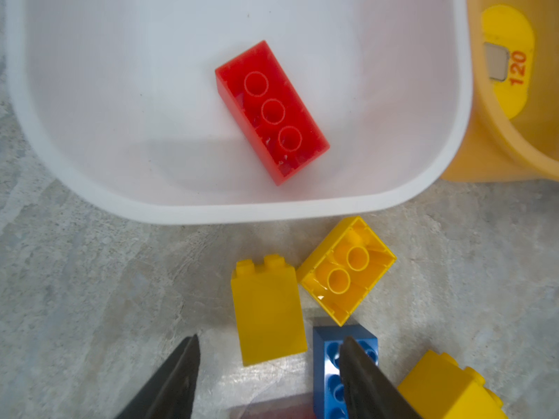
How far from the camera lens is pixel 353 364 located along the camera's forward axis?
7.8cm

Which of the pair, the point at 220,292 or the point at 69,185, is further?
the point at 220,292

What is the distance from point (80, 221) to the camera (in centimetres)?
12.8

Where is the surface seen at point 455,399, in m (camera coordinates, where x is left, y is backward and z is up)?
(-0.093, -0.127, -0.094)

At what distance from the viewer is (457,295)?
0.165 m

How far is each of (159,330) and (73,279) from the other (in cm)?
5.4

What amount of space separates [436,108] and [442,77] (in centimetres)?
1.2

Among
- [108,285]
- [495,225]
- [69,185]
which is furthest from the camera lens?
[495,225]

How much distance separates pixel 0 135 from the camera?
0.408 ft

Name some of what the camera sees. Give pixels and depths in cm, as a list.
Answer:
- blue studded brick (327, 362): 12.7 cm
- grey-beige marbled tabletop (47, 290): 12.3 cm
- yellow brick (267, 315): 11.1 cm
- white tub (193, 217): 7.6 cm
- red brick (271, 112): 12.9 cm

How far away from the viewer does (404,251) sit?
0.527 ft

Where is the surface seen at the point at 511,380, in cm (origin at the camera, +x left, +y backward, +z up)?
(-16.0, -16.8, -11.1)

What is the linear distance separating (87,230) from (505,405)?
290 mm

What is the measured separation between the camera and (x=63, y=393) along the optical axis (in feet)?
0.396

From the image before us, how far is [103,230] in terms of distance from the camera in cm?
13.0

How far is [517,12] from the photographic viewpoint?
5.67 inches

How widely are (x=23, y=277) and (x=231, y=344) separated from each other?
12.0 centimetres

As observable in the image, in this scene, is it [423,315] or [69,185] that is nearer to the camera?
[69,185]
